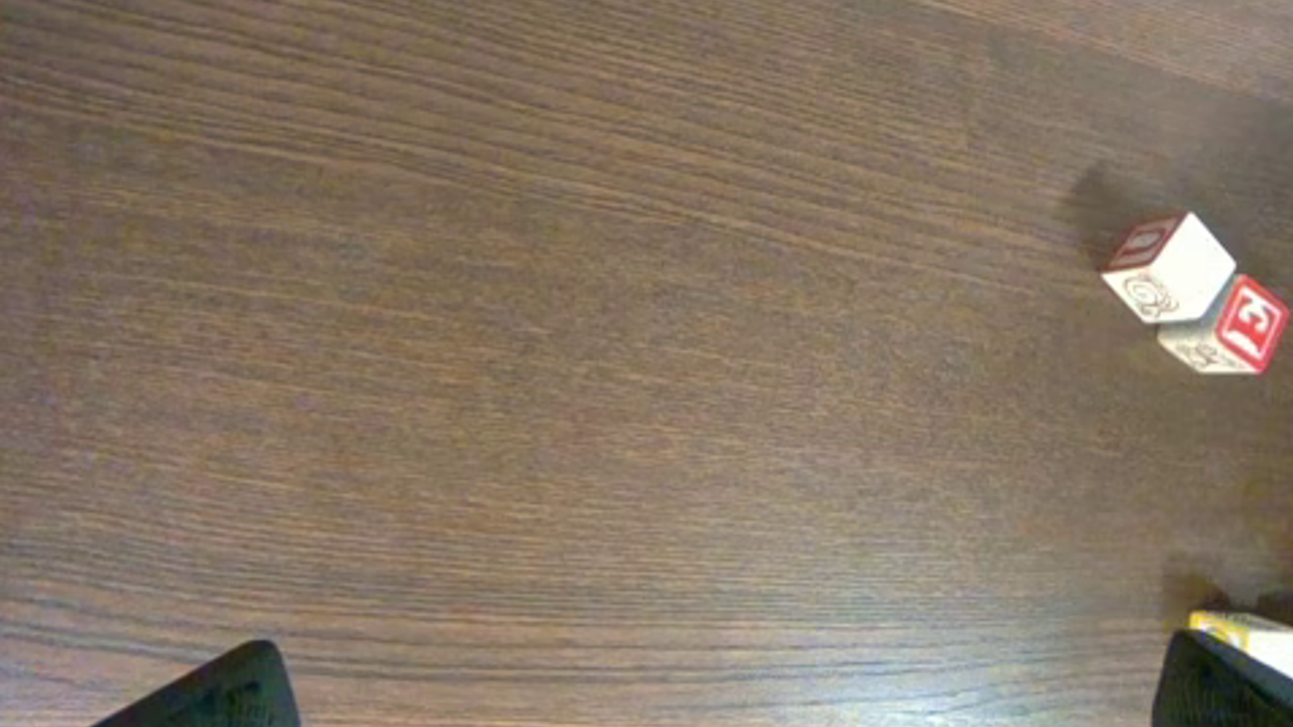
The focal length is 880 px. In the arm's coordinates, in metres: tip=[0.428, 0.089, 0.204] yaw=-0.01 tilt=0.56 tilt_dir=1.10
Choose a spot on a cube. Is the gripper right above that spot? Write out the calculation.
Cube: pixel (1172, 264)
Where the gripper would land: (559, 494)
Error right in the picture ≈ 0.228 m
Error up in the picture ≈ 0.087 m
Picture right, in the arm's axes = (cos(yaw), sin(yaw)) = (cos(-0.01), sin(-0.01)) = (1.000, -0.010)
Picture up, in the arm's axes = (-sin(yaw), cos(yaw)) = (0.010, 1.000)
Move = error right × picture right + error up × picture up = 0.228 × (1.000, -0.010) + 0.087 × (0.010, 1.000) = (0.229, 0.085) m
New position = tip + move = (0.428, 0.089) + (0.229, 0.085) = (0.657, 0.174) m
Distance to move = √(0.229² + 0.085²) = 0.244 m
Lined up (within 0.02 m)? 0.244 ≥ 0.02, so no
